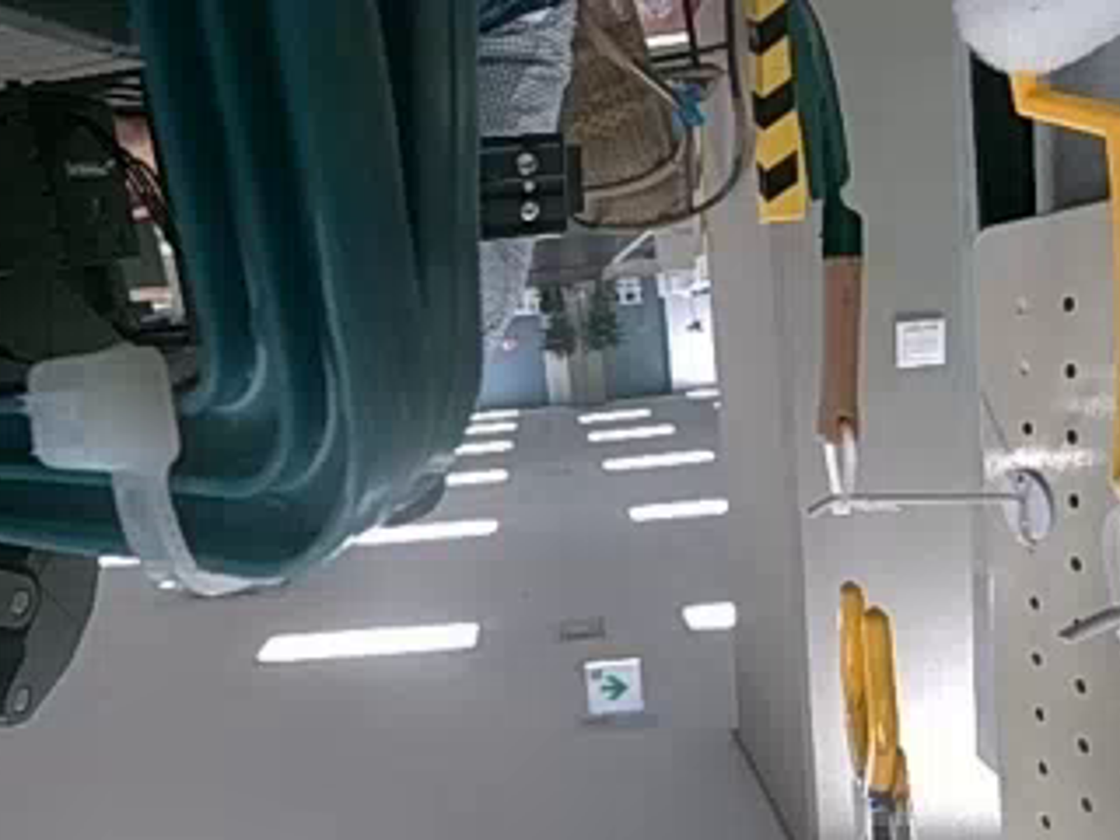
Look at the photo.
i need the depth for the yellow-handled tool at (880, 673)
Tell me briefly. From where the picture was taken, the yellow-handled tool at (880, 673) is about 35.4 cm away.
